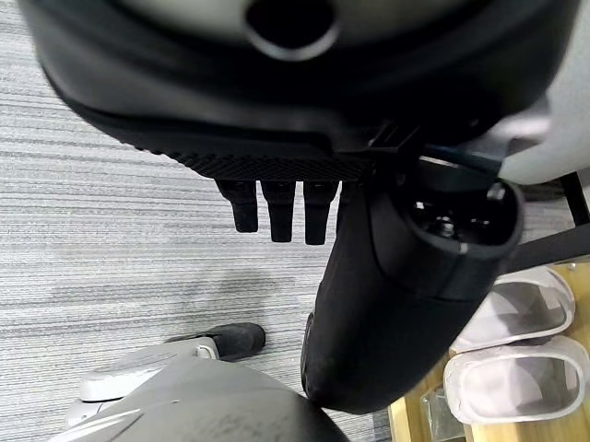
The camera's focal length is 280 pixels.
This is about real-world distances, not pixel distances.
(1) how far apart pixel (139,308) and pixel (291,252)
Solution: 30.2 cm
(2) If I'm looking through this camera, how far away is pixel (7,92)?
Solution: 51.7 cm
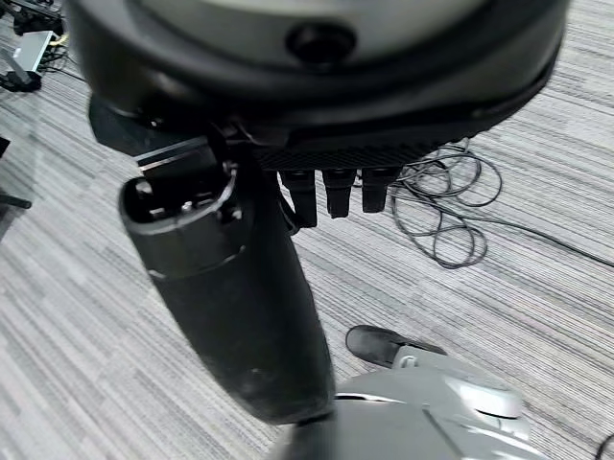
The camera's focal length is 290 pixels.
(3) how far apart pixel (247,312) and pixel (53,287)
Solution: 110.1 cm
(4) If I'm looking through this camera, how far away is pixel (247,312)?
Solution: 6.7 cm
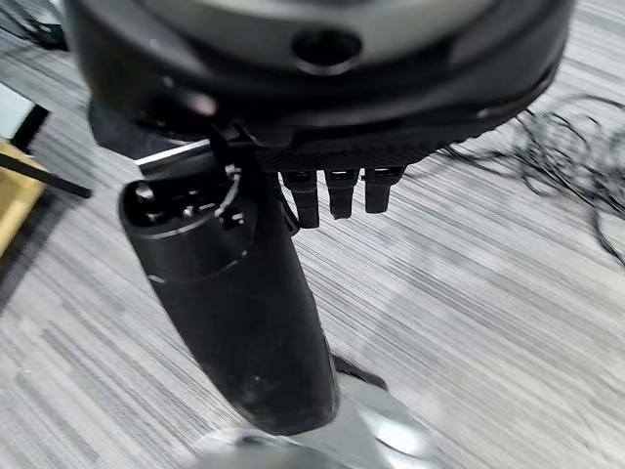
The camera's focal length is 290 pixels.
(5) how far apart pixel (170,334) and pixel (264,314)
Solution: 66.8 cm
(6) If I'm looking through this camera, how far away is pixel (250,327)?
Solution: 7.4 cm
